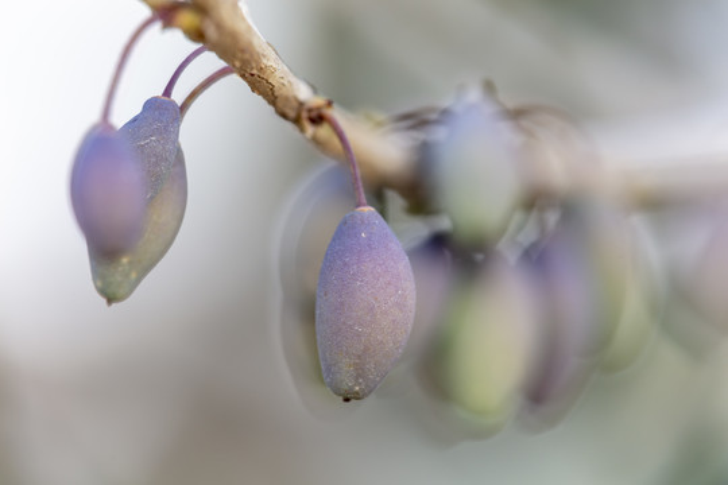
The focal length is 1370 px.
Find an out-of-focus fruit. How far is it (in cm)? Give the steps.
Position in the image: (487, 342)
Edges: (477, 425), (496, 253)
Size in the image = √((496 − 477)² + (425 − 253)²) = 173 px
True size ≈ 1.7 cm
Depth = focal length × true size ÷ size in the image = 1370 × 1.7 ÷ 173 = 13.5 cm
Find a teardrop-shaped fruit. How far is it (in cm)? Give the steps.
Position in the image: (157, 197)
Edges: (122, 299), (170, 100)
Size in the image = √((170 − 122)² + (299 − 100)²) = 205 px
True size ≈ 1.5 cm
Depth = focal length × true size ÷ size in the image = 1370 × 1.5 ÷ 205 = 10.0 cm
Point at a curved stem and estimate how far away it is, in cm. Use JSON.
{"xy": [123, 63], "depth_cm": 10.0}
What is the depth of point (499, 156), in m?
0.134
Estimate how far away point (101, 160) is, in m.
0.096
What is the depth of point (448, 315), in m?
0.132
